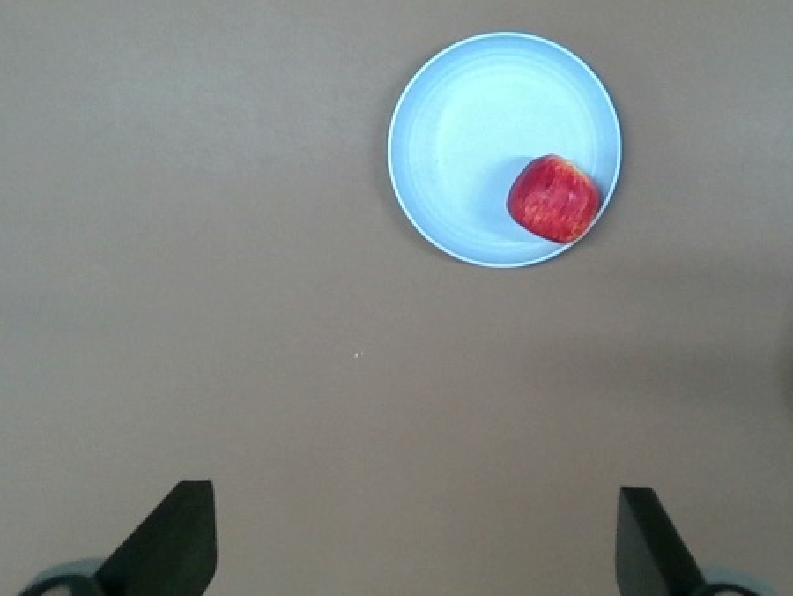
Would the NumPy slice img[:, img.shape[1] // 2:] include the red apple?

Yes

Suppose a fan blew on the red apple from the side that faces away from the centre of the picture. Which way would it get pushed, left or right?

Left

